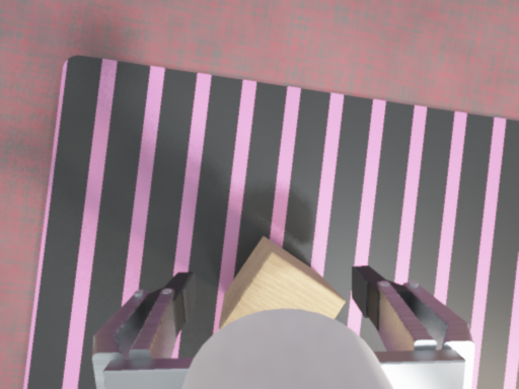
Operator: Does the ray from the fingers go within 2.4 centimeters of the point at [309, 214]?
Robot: no
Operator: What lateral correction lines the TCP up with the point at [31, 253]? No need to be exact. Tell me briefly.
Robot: Measured sideways from the fingers, the position of the point at [31, 253] is 20 centimeters left.
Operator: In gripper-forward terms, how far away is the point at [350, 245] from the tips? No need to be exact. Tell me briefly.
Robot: The approach-axis offset between the TCP and the point at [350, 245] is 6 centimeters.
